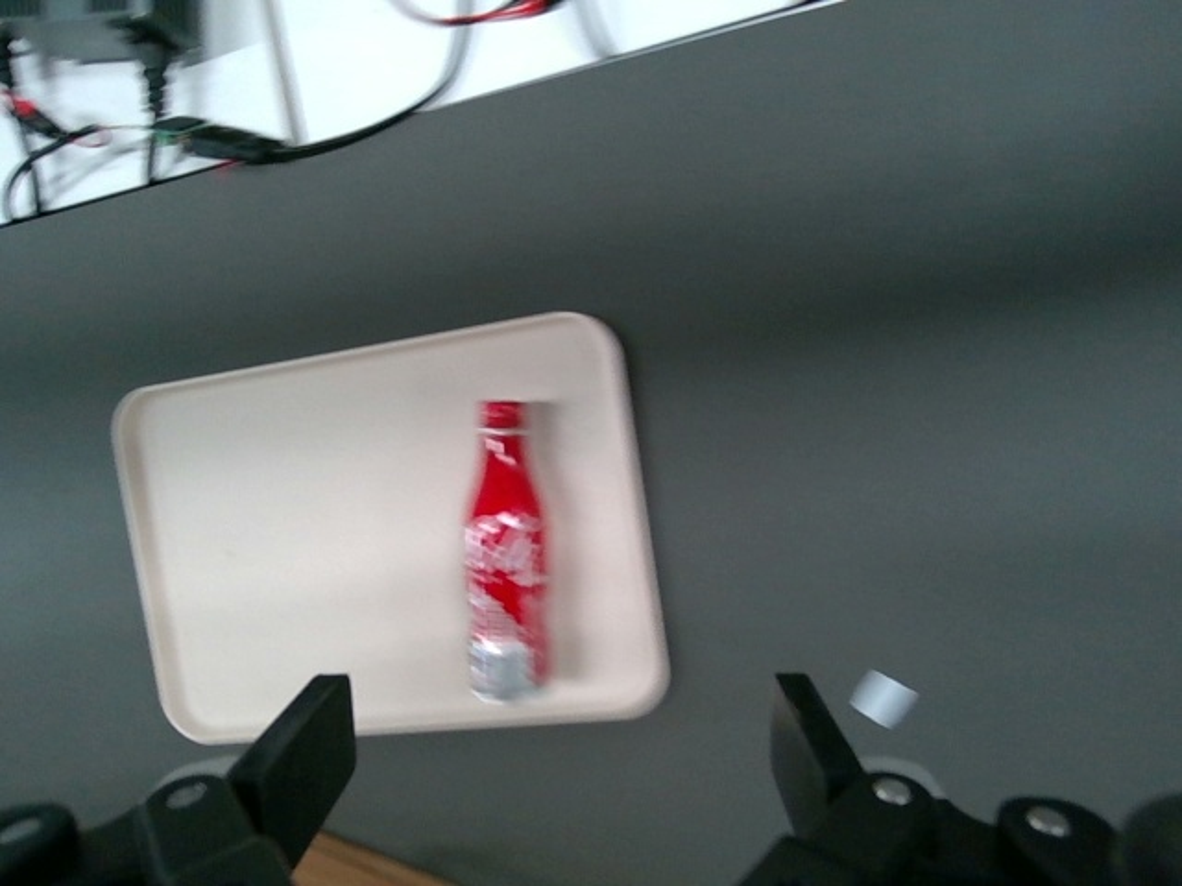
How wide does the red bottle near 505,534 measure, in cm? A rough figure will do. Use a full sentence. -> To fit around the red bottle near 505,534, the fingers should spread 5 cm.
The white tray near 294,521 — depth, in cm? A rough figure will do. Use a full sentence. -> From the lens, the white tray near 294,521 is about 51 cm away.
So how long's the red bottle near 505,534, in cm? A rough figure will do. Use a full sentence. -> The physical length of the red bottle near 505,534 comes to roughly 20 cm.
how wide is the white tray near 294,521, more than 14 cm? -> yes
